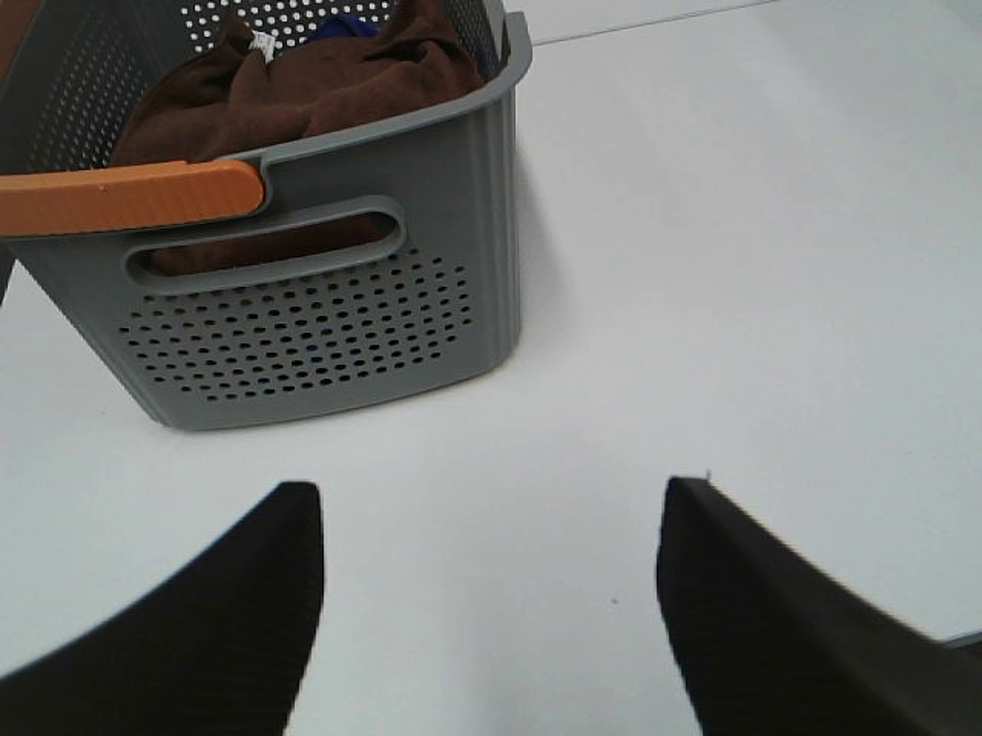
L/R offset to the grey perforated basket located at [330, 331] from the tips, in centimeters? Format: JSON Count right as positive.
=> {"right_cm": -7.7}
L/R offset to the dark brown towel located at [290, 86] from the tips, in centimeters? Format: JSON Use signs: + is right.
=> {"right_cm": -12.2}
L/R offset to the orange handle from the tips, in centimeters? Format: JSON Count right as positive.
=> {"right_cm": -13.5}
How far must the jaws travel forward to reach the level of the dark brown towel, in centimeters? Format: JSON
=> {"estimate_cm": 41.7}
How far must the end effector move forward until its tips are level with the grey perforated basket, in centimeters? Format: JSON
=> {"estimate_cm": 26.3}
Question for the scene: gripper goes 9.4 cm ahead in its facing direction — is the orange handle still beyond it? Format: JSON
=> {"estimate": true}
